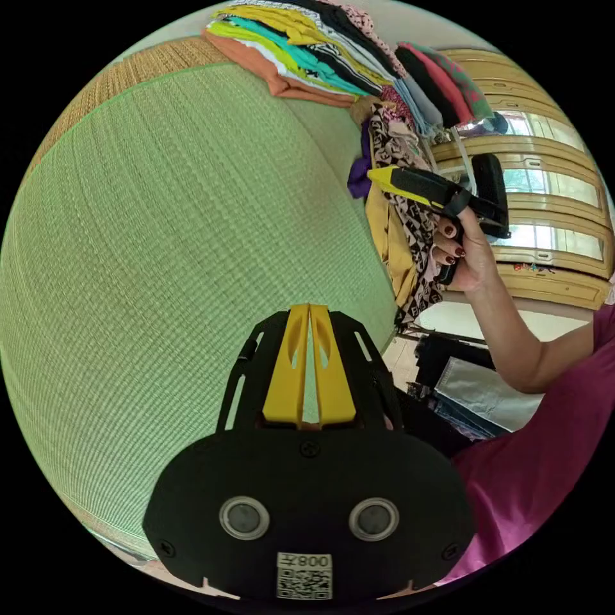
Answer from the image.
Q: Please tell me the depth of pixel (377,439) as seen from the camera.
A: Approximately 1.9 inches.
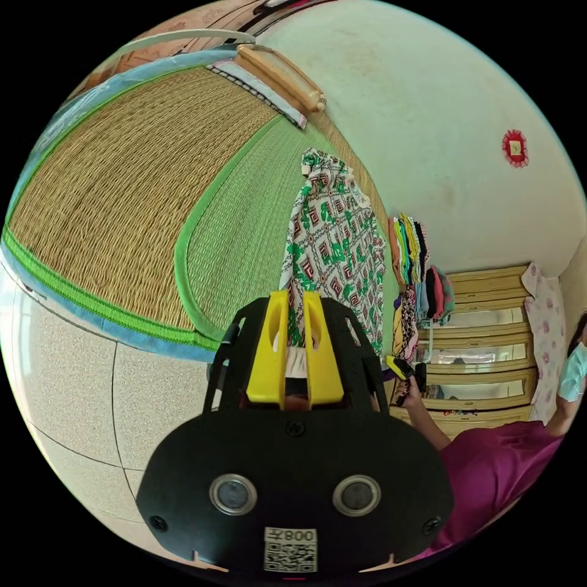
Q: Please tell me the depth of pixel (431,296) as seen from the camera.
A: Approximately 57.8 inches.
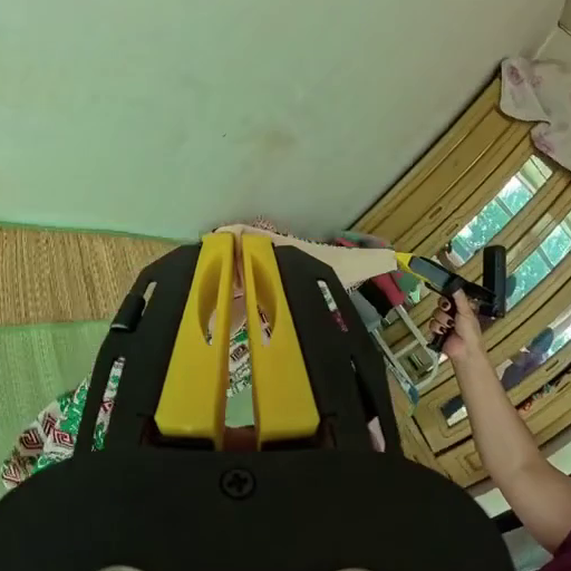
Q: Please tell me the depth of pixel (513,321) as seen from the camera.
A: Approximately 71.6 inches.
